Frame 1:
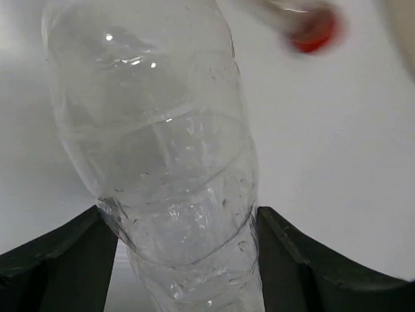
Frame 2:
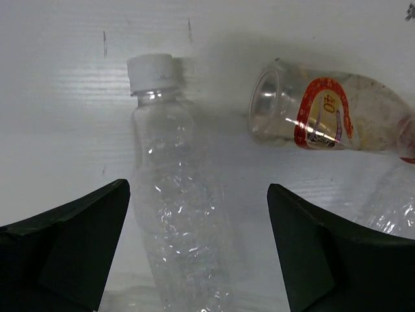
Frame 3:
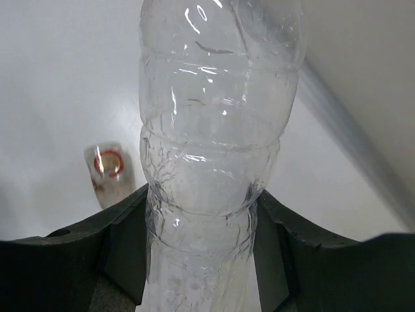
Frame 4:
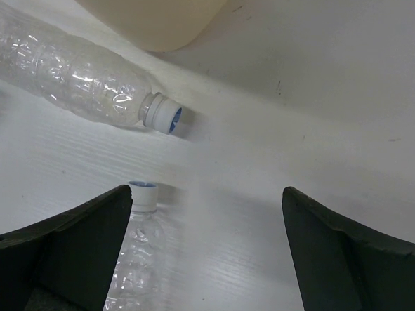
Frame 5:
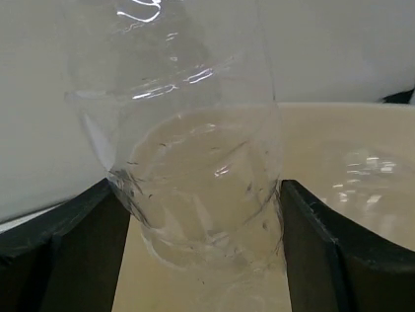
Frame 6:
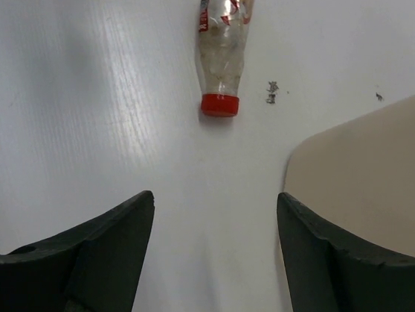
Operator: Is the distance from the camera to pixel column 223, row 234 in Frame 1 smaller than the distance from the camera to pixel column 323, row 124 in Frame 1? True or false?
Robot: true
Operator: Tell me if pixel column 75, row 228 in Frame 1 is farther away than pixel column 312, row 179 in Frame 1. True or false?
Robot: false
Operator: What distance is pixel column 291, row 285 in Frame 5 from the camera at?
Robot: ~12.5 cm
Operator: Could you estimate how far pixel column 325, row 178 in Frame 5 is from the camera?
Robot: ~27.4 cm
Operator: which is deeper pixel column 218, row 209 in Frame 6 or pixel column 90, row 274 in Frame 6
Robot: pixel column 218, row 209 in Frame 6
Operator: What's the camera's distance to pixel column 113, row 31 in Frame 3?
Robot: ~48.2 cm
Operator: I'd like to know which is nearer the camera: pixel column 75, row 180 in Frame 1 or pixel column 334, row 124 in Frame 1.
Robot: pixel column 75, row 180 in Frame 1
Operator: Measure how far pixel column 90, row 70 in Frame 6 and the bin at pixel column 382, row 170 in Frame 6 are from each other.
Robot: ~28.2 cm
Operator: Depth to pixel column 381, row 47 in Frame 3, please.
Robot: ~34.6 cm
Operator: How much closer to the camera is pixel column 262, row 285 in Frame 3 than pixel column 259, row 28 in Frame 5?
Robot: 33.9 cm
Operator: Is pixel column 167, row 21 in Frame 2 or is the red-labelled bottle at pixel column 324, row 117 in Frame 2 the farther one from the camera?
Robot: pixel column 167, row 21 in Frame 2
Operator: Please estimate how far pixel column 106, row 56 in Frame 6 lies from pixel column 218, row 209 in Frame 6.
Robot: ~20.0 cm
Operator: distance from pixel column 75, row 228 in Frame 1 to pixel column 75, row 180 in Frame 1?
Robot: ~14.3 cm
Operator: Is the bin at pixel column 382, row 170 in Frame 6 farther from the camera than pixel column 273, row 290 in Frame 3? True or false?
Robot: true
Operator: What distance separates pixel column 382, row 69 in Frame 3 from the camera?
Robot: ~36.4 cm
